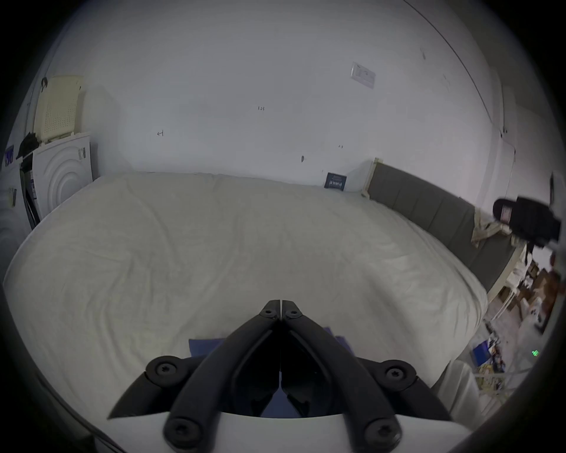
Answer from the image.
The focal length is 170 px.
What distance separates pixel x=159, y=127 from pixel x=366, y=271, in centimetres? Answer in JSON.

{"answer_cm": 132.0}

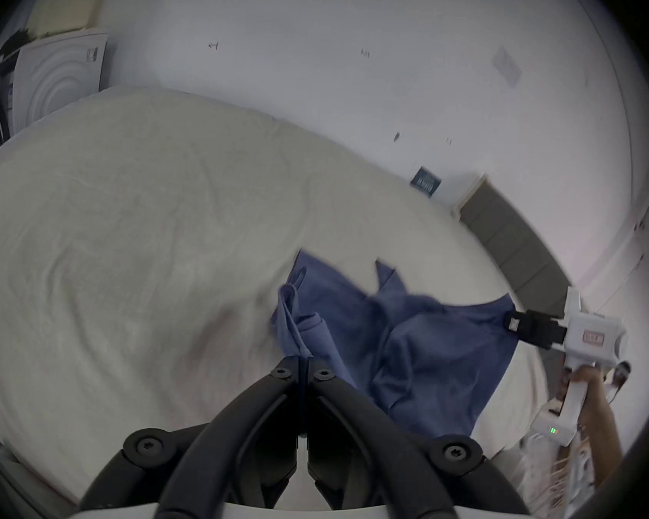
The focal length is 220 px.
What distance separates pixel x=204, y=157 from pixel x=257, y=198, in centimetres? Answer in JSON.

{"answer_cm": 15.9}

